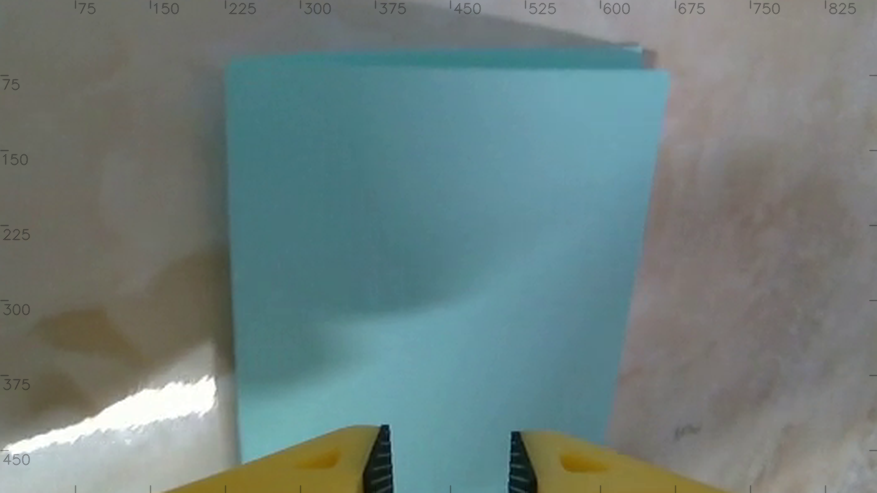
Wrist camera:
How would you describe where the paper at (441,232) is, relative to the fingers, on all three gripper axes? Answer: left: 0.2 centimetres / up: 1.6 centimetres / forward: 4.0 centimetres
